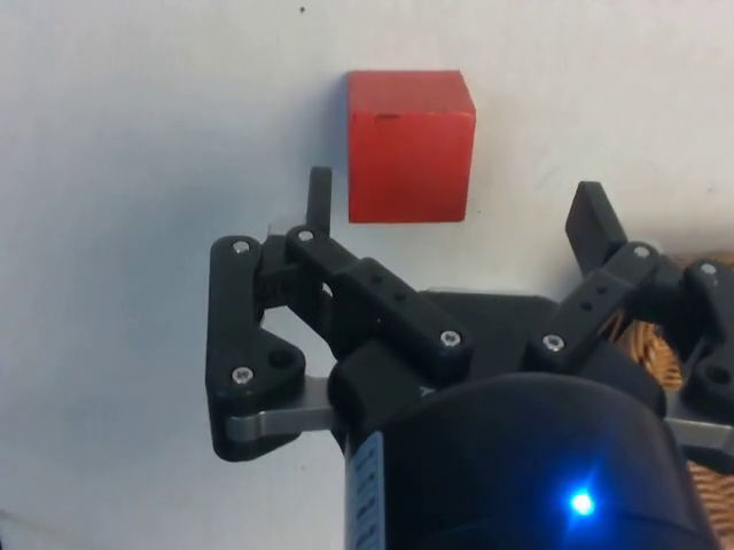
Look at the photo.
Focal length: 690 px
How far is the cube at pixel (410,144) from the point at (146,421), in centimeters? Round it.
Approximately 25 centimeters.

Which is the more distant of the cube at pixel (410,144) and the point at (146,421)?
That's the point at (146,421).

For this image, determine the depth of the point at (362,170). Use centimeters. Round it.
Close to 28 centimeters.

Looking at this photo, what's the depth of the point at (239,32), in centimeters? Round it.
Its depth is about 30 centimeters.

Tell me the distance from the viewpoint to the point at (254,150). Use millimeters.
327 millimeters, roughly.

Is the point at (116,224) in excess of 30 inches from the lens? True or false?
False.

